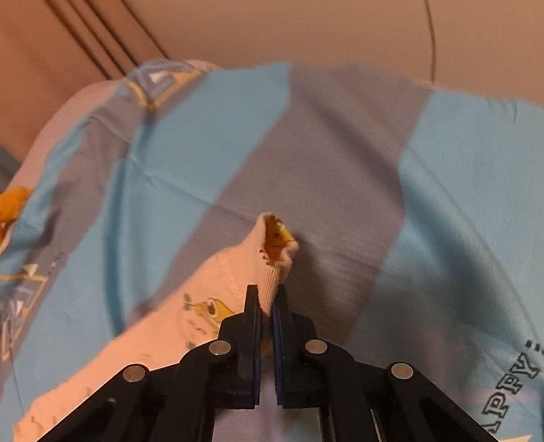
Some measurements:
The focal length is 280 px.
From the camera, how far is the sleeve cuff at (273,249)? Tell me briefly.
About 144 mm from the camera.
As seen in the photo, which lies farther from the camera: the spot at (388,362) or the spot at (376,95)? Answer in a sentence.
That's the spot at (376,95).
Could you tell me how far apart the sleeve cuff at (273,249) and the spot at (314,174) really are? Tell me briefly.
Best guess: 96 mm.
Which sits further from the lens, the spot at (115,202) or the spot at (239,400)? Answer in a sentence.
The spot at (115,202) is further away.
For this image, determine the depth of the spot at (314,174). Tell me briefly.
Estimated at 218 mm.
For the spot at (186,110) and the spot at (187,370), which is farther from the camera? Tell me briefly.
Farther: the spot at (186,110)
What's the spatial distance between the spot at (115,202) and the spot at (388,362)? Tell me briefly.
About 349 mm, straight-line.
